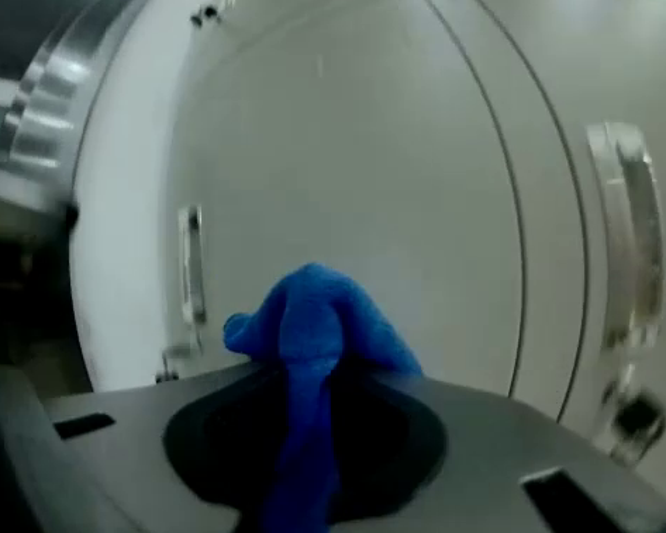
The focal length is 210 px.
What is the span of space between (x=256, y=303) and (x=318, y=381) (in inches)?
2.52

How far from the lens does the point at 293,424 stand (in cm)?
9.1

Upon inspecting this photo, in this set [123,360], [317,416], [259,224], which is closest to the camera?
[317,416]

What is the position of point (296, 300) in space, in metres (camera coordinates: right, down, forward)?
(-0.016, 0.015, 0.090)

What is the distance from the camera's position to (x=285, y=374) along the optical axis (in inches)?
3.50

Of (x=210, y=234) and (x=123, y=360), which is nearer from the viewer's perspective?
(x=210, y=234)

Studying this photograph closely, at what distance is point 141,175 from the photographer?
0.594 ft

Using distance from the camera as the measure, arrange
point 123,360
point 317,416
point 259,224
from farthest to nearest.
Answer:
point 123,360 > point 259,224 > point 317,416

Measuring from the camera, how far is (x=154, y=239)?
8.04 inches

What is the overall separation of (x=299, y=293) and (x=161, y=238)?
0.203m

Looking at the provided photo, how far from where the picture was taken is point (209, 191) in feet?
0.466

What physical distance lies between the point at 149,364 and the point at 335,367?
259mm

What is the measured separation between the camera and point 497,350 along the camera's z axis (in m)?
0.078

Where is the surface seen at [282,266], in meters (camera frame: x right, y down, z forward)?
(-0.029, 0.000, 0.118)

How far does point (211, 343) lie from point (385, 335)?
0.142m

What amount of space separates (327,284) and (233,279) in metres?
0.079

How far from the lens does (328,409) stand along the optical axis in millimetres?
91

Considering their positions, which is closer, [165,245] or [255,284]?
[255,284]

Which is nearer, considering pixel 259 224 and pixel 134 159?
pixel 259 224

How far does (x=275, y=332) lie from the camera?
99mm

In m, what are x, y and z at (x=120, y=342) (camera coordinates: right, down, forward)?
(-0.236, 0.091, 0.167)

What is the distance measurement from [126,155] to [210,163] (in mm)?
150

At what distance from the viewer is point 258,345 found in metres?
0.100
